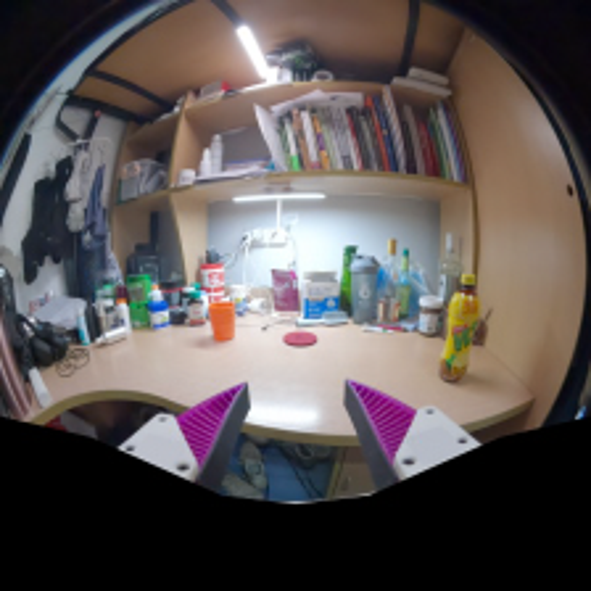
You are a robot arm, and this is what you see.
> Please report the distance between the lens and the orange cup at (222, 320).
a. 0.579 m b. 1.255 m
a. 0.579 m
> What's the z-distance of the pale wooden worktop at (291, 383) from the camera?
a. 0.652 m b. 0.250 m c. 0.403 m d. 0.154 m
c. 0.403 m
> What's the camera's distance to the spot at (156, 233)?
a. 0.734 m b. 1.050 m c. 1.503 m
b. 1.050 m
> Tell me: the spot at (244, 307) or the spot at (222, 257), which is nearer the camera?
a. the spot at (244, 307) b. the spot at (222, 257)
a. the spot at (244, 307)
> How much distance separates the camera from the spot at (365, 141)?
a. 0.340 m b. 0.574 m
b. 0.574 m
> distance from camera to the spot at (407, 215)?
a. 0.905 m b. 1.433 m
a. 0.905 m
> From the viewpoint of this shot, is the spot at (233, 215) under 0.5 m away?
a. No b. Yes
a. No
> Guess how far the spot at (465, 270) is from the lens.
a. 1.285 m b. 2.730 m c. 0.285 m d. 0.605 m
d. 0.605 m
